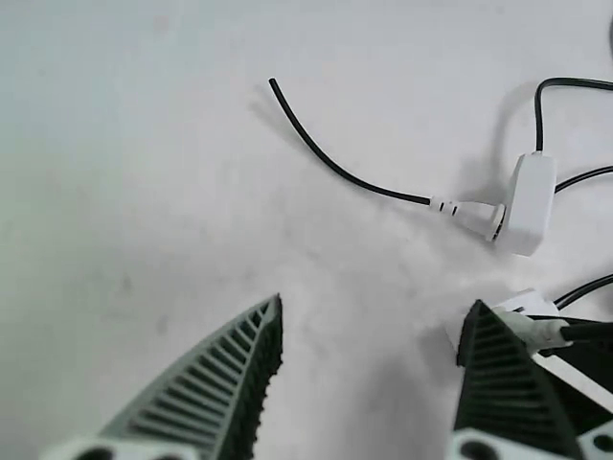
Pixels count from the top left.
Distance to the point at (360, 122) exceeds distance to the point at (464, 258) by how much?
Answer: ~3.7 cm
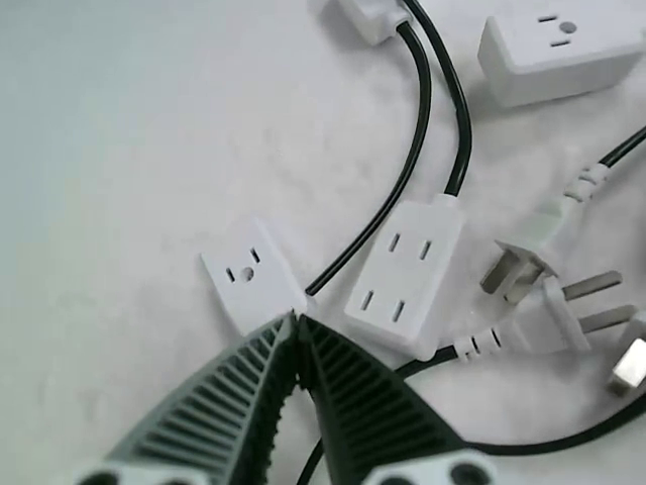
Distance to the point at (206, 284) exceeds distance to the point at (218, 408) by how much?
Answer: ~11.5 cm
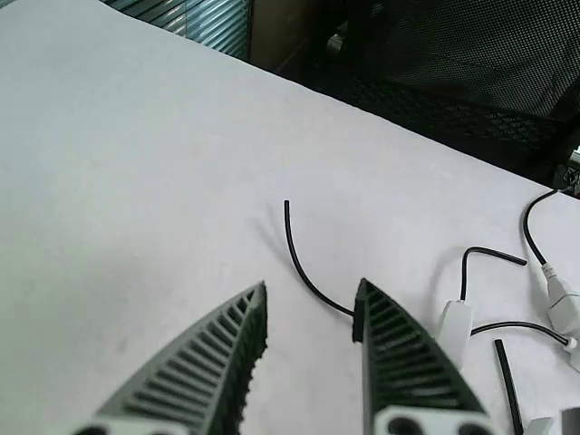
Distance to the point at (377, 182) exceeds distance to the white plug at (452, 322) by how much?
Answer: ~12.2 cm
